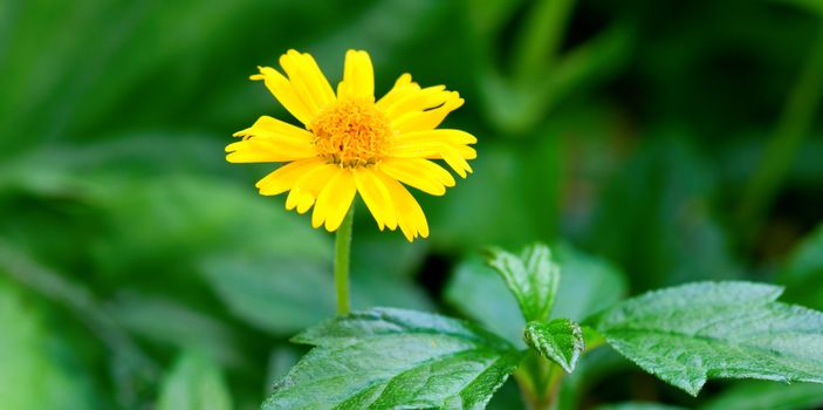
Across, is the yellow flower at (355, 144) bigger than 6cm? No
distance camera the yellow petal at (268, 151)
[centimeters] 14cm
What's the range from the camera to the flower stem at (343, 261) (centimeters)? 15cm
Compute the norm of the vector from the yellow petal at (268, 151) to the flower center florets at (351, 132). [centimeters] 1cm
